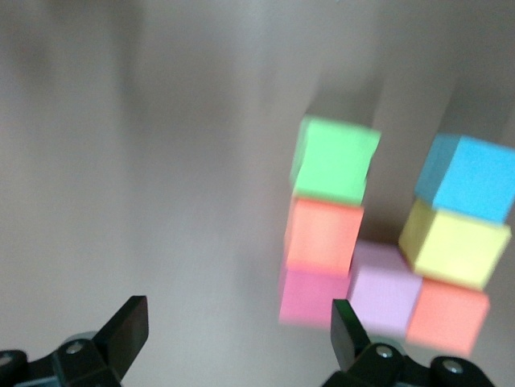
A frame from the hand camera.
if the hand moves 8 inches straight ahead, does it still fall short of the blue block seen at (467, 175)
No

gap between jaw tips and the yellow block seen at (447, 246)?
The yellow block seen at (447, 246) sits 20.8 centimeters from the gripper's fingertips.

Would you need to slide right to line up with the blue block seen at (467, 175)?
Yes

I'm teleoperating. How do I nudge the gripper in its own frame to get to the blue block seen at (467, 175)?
In the end effector's own frame, reaching the blue block seen at (467, 175) takes a move of 18.2 centimeters to the right, 7.2 centimeters up and 9.9 centimeters forward.

